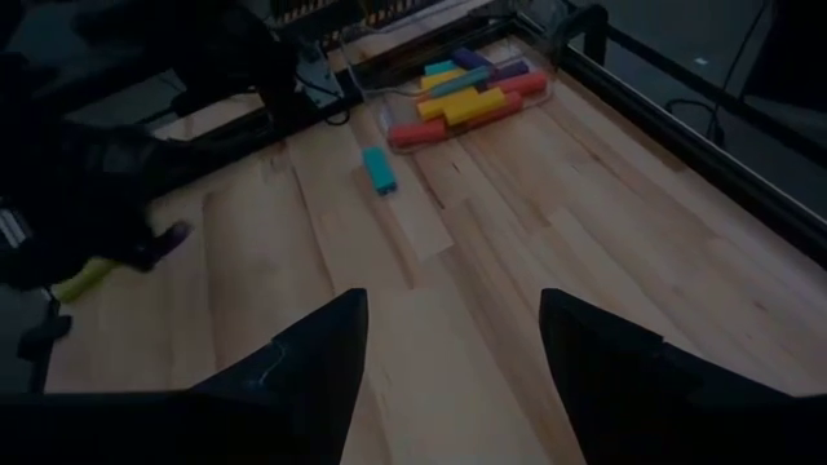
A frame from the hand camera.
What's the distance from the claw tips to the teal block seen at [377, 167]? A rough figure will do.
The Euclidean distance from the gripper fingertips to the teal block seen at [377, 167] is 17 inches.

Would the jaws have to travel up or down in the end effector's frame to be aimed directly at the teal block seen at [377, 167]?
In the gripper frame, pointing straight at the teal block seen at [377, 167] requires the gripper to move down.

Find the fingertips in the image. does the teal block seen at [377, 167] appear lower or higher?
The teal block seen at [377, 167] is higher in the image.

